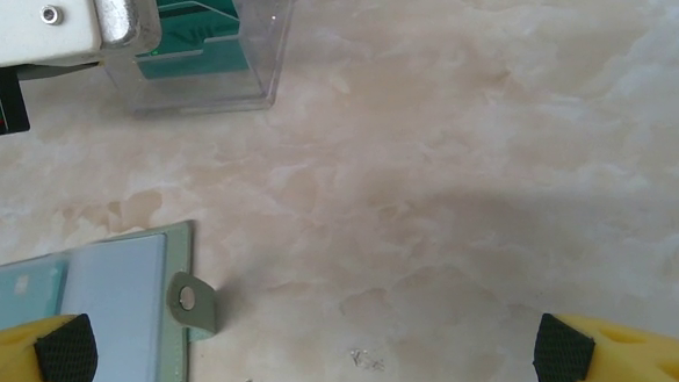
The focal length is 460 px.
The TCP must translate sideways to align with the teal credit card at (x=12, y=290), by 18 cm left.
In this image, the depth of the teal credit card at (x=12, y=290) is roughly 26 cm.
